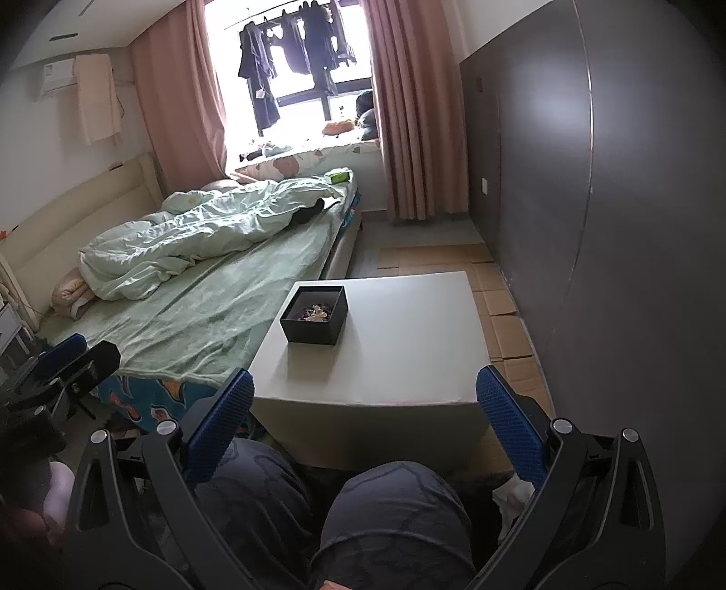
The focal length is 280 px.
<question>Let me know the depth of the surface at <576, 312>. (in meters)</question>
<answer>roughly 0.634 m</answer>
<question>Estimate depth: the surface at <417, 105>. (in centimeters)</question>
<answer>roughly 149.9 cm</answer>
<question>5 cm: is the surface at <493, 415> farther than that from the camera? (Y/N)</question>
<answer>Y</answer>
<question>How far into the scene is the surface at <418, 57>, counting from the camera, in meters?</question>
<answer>roughly 1.292 m</answer>
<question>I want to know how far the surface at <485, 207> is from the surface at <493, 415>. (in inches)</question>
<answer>roughly 65.9 in</answer>
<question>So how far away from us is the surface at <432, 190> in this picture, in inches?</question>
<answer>roughly 72.4 in</answer>
